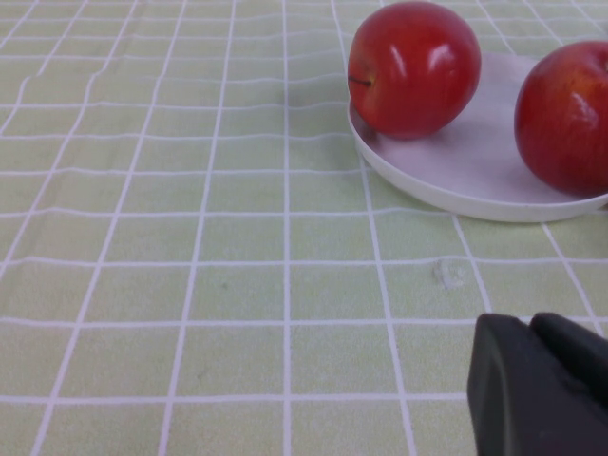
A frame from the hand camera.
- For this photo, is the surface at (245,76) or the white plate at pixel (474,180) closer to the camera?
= white plate at pixel (474,180)
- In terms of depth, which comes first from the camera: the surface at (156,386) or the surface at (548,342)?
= surface at (548,342)
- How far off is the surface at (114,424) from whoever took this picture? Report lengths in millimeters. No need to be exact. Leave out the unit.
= 229
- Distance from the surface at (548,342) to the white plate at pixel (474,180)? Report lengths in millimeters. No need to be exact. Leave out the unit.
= 263
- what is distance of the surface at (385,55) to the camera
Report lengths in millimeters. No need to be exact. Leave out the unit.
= 333
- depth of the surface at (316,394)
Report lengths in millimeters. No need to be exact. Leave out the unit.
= 240
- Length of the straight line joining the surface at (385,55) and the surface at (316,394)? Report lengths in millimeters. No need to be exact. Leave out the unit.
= 199
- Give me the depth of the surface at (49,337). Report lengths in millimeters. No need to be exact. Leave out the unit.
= 259
